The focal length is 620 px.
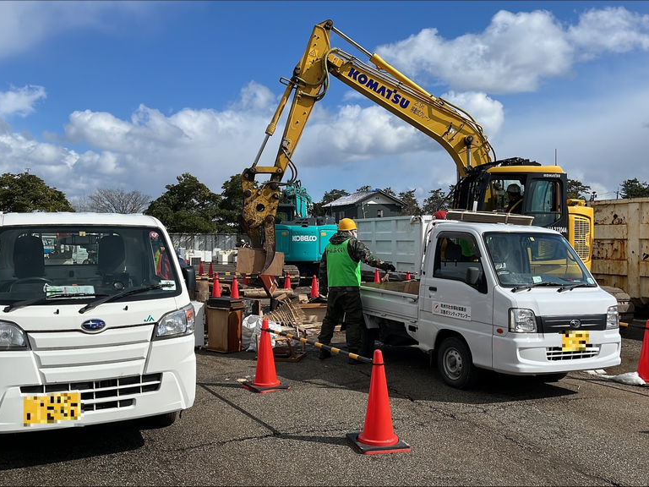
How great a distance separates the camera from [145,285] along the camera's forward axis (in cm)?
520

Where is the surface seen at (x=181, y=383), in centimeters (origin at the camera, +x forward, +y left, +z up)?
(482, 113, -111)

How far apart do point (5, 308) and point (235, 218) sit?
1591 inches

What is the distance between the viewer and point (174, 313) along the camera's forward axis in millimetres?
4895

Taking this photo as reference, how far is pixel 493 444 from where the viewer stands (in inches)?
213

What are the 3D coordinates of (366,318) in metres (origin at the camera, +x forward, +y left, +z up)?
(8.79, -0.59, -1.06)

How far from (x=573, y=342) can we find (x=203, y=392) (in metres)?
4.07

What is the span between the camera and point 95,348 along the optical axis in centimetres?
448

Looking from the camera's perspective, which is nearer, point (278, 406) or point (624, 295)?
point (278, 406)

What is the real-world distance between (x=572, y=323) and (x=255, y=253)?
8699 mm

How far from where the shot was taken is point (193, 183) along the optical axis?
143ft

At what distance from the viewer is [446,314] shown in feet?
24.2

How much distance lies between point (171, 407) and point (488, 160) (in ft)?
38.3

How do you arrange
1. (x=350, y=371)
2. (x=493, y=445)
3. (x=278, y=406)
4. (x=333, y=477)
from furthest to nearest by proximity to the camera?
(x=350, y=371) > (x=278, y=406) > (x=493, y=445) > (x=333, y=477)

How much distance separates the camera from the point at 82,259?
214 inches

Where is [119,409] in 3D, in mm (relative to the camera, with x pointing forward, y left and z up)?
(4543, 1539, -1247)

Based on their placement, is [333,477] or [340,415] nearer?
[333,477]

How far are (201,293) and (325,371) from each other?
191 inches

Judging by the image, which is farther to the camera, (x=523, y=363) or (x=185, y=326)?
(x=523, y=363)

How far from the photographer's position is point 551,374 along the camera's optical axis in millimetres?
7904

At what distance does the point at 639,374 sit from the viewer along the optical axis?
794cm

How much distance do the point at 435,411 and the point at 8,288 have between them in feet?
13.8

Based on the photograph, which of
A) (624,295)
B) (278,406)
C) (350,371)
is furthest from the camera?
(624,295)
